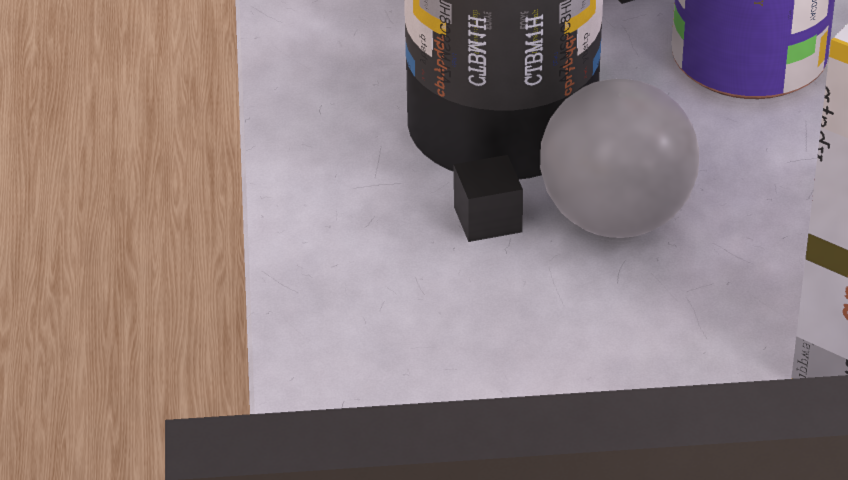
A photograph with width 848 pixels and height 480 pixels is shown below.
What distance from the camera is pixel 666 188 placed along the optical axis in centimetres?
103.5

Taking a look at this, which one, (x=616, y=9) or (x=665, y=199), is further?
(x=616, y=9)

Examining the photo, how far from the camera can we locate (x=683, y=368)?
3.318 feet

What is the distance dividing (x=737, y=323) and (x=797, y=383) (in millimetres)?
438

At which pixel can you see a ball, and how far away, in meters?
[619, 158], 1.027 meters

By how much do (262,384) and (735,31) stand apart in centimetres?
28.1

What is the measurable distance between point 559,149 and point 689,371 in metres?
0.110

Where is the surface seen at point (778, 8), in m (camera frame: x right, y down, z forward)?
(0.160, -0.104, 1.108)

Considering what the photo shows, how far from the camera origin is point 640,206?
1.035m

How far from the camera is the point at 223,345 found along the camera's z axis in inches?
92.00

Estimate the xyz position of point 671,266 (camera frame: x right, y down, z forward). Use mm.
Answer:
(107, 11, 1059)

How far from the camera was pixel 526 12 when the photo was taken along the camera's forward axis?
3.426ft

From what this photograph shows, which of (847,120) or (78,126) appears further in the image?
(78,126)

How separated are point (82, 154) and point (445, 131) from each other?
150.6 centimetres

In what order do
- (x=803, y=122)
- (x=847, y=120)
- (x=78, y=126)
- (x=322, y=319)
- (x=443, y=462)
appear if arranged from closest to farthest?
(x=443, y=462), (x=847, y=120), (x=322, y=319), (x=803, y=122), (x=78, y=126)

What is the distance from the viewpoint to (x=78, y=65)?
267.3 cm

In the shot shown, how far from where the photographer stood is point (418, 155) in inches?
44.03

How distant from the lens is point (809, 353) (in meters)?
0.989
